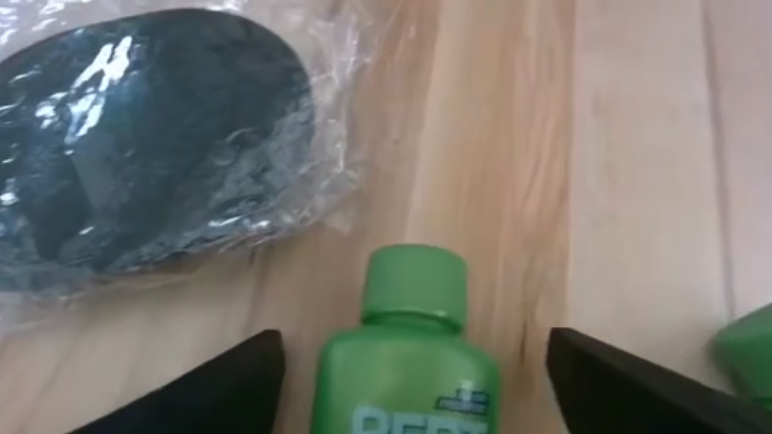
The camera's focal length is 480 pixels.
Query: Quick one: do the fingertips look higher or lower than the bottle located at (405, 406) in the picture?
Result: higher
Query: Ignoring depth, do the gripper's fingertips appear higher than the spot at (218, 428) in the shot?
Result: yes
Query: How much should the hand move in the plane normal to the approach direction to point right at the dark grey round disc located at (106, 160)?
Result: 7.4 cm left; 4.1 cm up
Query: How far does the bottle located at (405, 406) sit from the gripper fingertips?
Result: about 2.9 cm
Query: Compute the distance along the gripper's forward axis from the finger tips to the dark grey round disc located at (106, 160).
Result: about 1.5 cm
